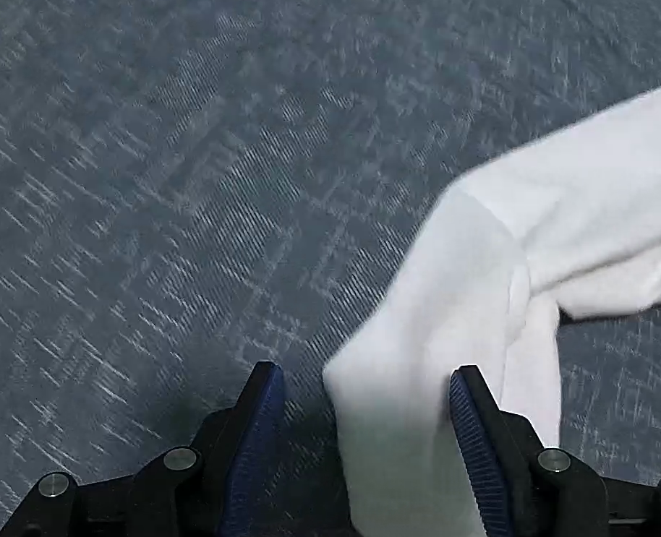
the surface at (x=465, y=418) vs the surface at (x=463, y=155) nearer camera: the surface at (x=465, y=418)
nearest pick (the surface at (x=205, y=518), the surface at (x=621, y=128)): the surface at (x=205, y=518)
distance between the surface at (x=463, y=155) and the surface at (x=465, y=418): 0.12 m
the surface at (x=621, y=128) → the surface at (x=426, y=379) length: 0.18 m
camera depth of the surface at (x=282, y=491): 0.13 m
